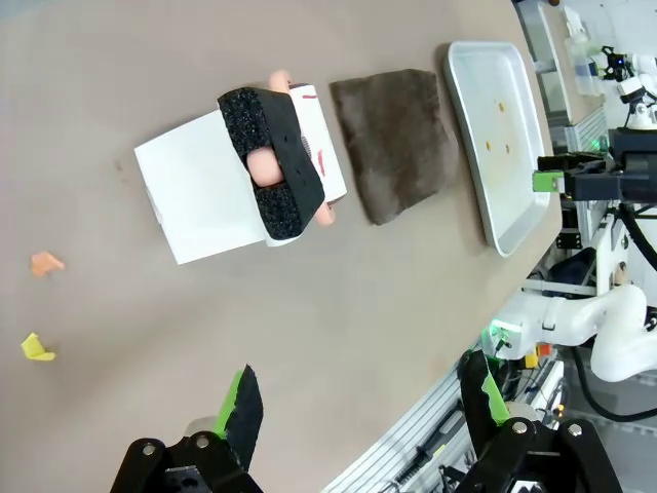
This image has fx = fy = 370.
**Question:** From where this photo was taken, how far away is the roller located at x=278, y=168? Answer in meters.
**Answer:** 0.182 m

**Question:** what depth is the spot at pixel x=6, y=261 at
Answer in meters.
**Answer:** 0.206 m

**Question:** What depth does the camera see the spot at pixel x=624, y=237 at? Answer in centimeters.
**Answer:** 201.4 cm

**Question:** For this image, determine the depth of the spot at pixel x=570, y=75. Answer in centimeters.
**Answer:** 142.2 cm

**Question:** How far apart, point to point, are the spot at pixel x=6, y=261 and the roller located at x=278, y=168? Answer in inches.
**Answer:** 8.8 in

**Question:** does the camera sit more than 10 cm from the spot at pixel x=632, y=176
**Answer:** yep

